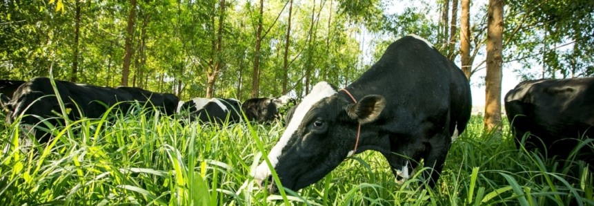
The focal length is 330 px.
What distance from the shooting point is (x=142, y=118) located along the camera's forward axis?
2.91m

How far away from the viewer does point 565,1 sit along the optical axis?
6359 mm

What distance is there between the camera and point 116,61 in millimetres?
19859

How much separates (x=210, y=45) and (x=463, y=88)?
14.5m

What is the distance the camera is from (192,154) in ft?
5.76

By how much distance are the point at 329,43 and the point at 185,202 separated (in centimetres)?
2008

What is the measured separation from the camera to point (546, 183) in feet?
9.27

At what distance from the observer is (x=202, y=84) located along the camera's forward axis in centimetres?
1563

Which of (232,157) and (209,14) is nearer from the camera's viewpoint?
(232,157)

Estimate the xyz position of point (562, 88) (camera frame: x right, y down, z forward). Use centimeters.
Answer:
(271, -14, 338)

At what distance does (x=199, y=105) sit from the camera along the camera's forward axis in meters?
11.9

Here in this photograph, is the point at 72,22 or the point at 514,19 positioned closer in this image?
the point at 514,19

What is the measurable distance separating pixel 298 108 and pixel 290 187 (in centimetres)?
62

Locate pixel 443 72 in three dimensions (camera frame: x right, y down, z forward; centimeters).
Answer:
(135, -28, 305)

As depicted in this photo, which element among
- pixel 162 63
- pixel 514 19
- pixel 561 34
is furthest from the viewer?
pixel 162 63

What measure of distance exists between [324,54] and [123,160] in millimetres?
18692

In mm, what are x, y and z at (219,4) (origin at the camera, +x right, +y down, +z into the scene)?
(-3876, -4888, 16484)

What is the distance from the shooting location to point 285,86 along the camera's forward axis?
62.0 feet

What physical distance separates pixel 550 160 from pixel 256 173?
119 inches

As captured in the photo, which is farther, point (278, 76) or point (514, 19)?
point (278, 76)

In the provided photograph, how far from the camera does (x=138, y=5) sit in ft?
44.1

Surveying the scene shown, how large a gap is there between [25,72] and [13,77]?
2.99 feet

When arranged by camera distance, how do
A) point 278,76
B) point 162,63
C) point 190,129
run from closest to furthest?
point 190,129, point 162,63, point 278,76
